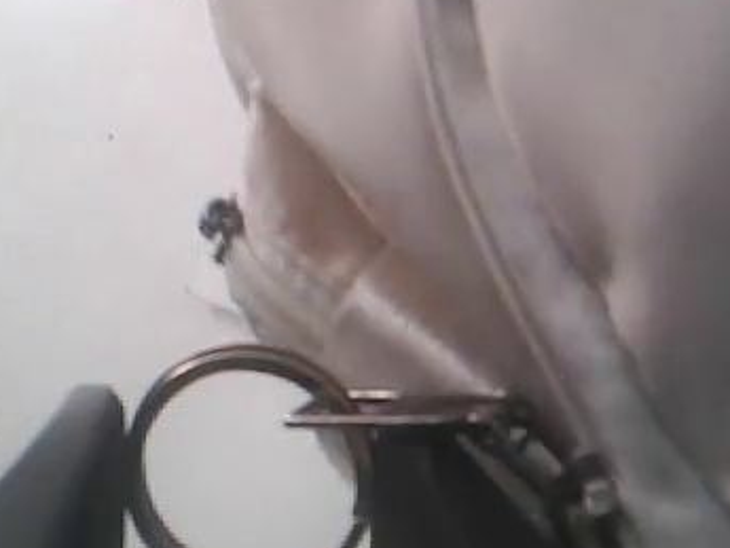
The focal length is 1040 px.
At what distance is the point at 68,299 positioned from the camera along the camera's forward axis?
0.381 metres

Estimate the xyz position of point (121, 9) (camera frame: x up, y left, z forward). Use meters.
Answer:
(0.105, 0.096, 0.400)

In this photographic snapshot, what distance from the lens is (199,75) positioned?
0.375 m

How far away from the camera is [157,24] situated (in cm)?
38.9

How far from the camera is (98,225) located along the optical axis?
38.1cm

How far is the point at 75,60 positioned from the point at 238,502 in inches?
13.67

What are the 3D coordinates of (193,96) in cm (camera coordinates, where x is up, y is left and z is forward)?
(6.5, 6.2, 37.4)

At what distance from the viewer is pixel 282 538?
87 mm

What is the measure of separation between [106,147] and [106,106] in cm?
1.7

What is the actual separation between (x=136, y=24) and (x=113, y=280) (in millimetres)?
102

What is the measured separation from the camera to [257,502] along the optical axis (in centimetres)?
10.1

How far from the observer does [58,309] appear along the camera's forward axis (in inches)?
15.05

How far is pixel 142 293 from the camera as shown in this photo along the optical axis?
1.201ft

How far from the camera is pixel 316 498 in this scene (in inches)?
3.71

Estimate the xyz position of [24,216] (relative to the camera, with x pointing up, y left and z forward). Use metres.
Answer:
(0.022, 0.134, 0.401)
